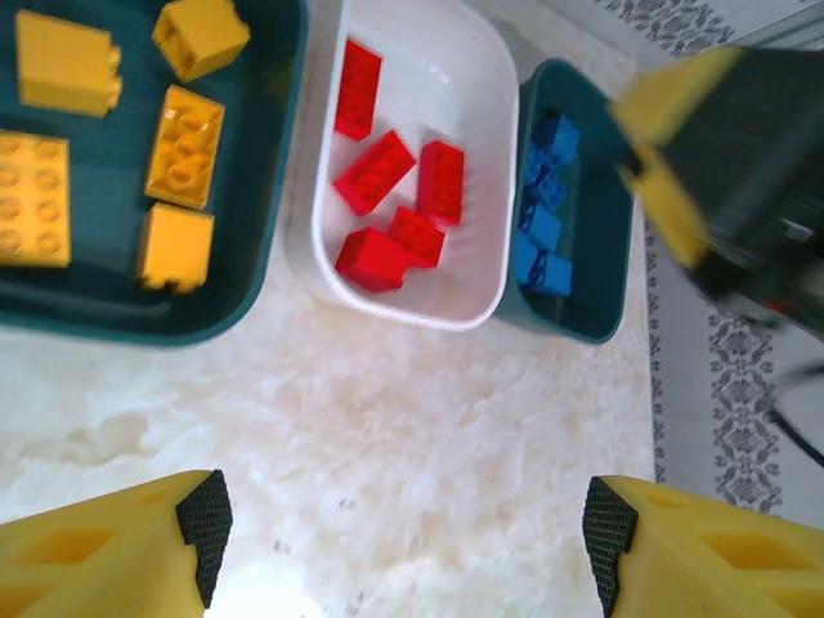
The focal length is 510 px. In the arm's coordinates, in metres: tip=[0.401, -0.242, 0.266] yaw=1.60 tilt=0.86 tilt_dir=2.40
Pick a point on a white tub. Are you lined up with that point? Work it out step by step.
White tub: at (444, 77)
Going straight down, the gripper lands at: (133, 412)
Gap right in the image ≈ 0.221 m
Gap up in the image ≈ 0.278 m
Image right, in the arm's axes = (cos(yaw), sin(yaw)) = (cos(1.60), sin(1.60)) = (-0.029, 1.000)
Image up, in the arm's axes = (-sin(yaw), cos(yaw)) = (-1.000, -0.029)
Move = gap right × image right + gap up × image up = 0.221 × (-0.029, 1.000) + 0.278 × (-1.000, -0.029) = (-0.284, 0.213) m
Goal = tip + move = (0.401, -0.242) + (-0.284, 0.213) = (0.117, -0.029) m
Distance to move = √((-0.284)² + 0.213²) = 0.355 m
Lined up (within 0.02 m)? 0.355 ≥ 0.02, so no
